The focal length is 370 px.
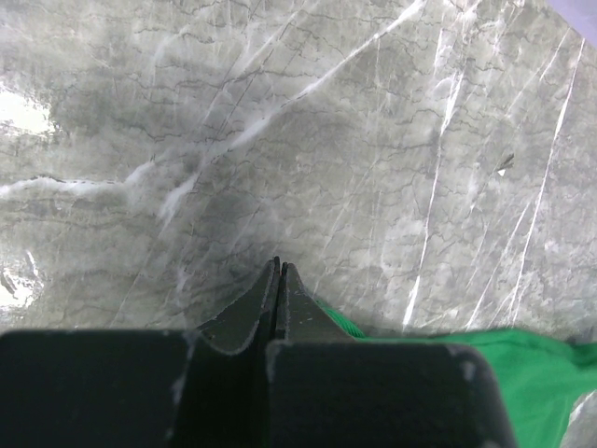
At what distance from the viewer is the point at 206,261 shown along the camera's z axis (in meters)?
0.150

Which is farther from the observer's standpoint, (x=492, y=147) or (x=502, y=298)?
(x=502, y=298)

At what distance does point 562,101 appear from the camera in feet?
0.750

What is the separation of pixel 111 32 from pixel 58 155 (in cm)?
4.4

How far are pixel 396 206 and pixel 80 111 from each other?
14.3 cm

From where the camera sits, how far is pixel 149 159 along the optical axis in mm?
131

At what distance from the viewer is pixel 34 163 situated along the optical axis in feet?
0.380

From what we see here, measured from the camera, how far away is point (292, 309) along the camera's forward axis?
0.094m

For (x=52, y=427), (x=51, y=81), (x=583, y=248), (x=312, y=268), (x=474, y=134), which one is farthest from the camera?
(x=583, y=248)

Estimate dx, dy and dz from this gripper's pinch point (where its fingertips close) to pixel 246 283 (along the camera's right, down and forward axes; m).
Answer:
(-0.016, 0.007, 0.011)

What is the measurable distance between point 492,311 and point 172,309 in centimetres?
21.1

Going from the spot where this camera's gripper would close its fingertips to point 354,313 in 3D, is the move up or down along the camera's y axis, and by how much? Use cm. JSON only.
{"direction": "down", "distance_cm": 2.8}

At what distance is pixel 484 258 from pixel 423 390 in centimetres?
22.8

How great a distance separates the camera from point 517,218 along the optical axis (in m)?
0.236

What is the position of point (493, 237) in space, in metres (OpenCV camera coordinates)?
(0.125, 0.007, 0.230)

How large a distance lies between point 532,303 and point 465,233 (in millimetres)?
106

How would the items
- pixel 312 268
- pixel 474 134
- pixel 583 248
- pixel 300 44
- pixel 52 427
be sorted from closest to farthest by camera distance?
pixel 52 427 → pixel 300 44 → pixel 312 268 → pixel 474 134 → pixel 583 248

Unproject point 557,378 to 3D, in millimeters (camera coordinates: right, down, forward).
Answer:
(215, 125, 298)

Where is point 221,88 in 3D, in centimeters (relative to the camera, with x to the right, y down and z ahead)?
(-2.8, -5.2, 13.6)

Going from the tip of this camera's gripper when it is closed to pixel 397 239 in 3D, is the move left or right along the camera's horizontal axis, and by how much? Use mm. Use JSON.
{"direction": "right", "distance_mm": 59}

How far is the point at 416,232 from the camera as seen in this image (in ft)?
0.651

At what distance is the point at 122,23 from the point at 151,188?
0.054 metres

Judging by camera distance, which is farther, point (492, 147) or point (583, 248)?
point (583, 248)

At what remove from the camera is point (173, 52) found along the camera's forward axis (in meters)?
0.126

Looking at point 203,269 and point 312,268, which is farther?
point 312,268

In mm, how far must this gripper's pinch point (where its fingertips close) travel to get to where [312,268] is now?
28

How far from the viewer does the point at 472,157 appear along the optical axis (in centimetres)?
20.4
